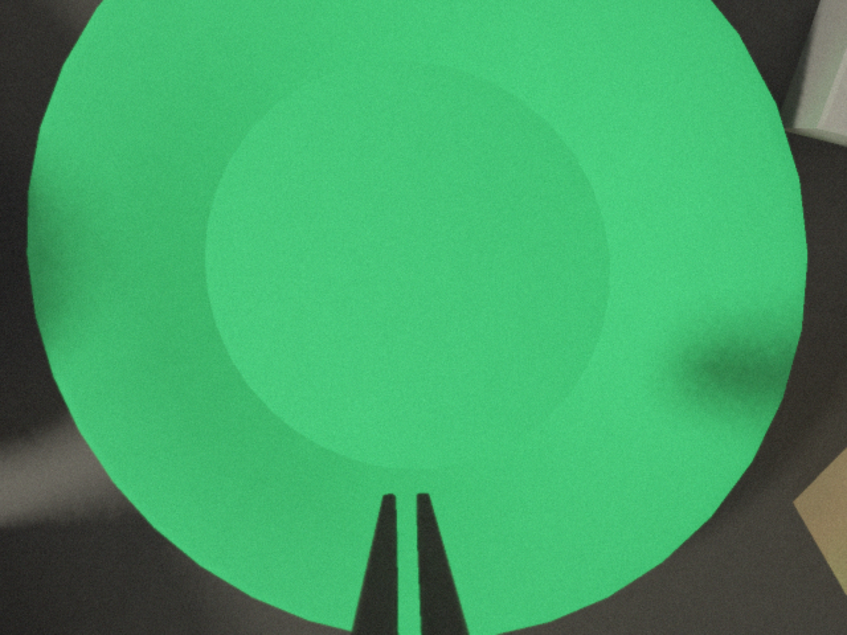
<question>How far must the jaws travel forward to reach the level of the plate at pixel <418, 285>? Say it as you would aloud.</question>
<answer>six centimetres</answer>
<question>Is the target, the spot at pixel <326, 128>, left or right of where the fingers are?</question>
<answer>left</answer>
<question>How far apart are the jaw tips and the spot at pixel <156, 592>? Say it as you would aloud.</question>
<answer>thirteen centimetres</answer>
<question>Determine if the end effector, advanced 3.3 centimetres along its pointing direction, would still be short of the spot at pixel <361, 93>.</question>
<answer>yep</answer>
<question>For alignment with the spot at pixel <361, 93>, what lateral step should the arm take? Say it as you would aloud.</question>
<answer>one centimetre to the left</answer>
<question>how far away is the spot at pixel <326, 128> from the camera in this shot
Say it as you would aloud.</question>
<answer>twenty centimetres</answer>
